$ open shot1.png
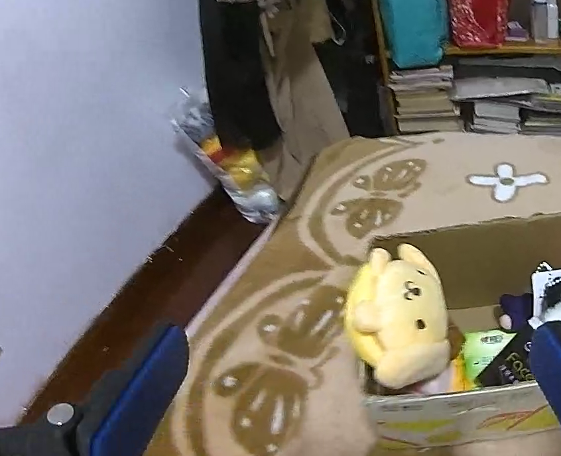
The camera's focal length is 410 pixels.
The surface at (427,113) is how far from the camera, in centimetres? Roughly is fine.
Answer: About 117 cm
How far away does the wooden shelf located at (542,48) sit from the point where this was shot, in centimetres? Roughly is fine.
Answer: About 92 cm
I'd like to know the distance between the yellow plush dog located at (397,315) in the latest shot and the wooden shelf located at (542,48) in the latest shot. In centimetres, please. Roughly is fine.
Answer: About 112 cm
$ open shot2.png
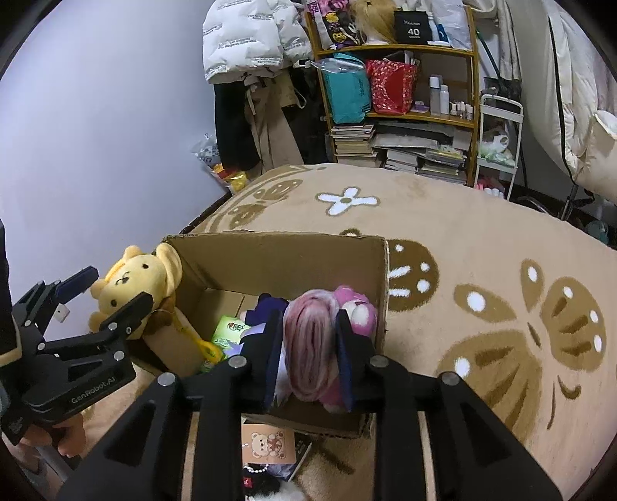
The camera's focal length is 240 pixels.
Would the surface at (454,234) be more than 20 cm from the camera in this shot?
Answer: Yep
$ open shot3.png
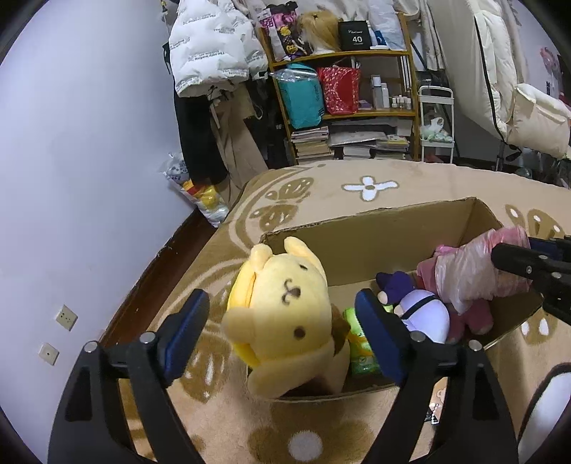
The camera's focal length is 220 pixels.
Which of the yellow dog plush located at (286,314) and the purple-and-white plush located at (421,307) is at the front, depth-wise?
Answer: The yellow dog plush
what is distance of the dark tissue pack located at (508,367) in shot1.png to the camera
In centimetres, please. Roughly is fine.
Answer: About 24 cm
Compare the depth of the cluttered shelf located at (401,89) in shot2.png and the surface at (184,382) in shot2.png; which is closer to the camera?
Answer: The surface at (184,382) in shot2.png
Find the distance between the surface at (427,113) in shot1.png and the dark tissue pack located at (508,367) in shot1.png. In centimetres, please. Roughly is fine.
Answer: About 108 cm
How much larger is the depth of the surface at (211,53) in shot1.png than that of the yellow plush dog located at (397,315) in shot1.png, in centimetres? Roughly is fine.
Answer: About 85 cm
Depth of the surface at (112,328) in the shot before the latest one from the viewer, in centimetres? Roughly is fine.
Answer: About 11 cm
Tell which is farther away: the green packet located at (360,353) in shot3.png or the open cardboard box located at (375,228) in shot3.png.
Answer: The open cardboard box
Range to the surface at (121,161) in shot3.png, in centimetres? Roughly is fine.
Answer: About 77 cm
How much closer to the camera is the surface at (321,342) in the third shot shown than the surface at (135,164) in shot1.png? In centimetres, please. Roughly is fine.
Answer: 105 cm
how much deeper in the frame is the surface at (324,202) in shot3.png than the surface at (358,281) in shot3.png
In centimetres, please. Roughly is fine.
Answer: About 14 cm
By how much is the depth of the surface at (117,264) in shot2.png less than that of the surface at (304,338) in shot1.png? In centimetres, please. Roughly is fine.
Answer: 23 cm
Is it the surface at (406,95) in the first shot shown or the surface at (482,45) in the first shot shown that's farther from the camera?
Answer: The surface at (406,95) in the first shot shown
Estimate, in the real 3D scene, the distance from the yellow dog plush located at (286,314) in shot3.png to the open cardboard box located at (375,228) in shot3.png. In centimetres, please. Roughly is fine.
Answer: About 14 cm
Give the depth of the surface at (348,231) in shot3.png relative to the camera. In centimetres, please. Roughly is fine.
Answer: About 20 cm
